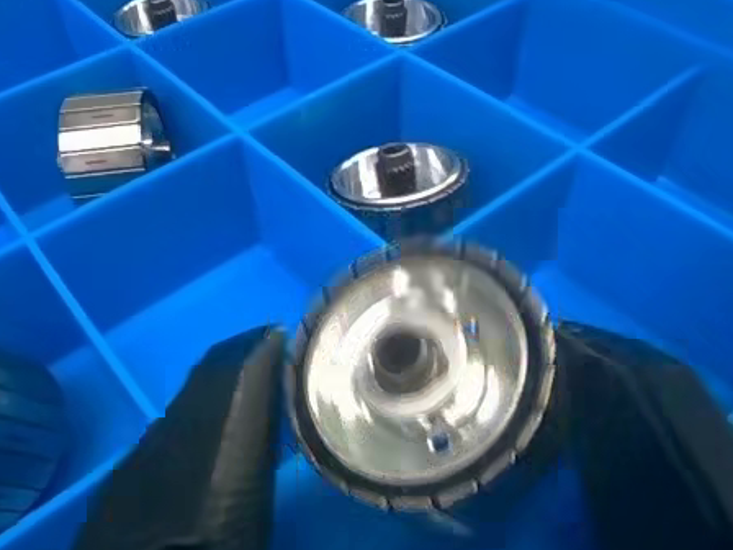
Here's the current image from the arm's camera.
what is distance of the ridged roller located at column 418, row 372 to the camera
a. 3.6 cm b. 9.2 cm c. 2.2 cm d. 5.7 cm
b. 9.2 cm
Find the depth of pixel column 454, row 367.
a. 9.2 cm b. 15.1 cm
a. 9.2 cm
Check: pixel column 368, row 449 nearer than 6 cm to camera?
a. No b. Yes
a. No
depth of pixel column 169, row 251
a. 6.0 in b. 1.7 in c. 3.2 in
a. 6.0 in
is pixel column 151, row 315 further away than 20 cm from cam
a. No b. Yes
a. No
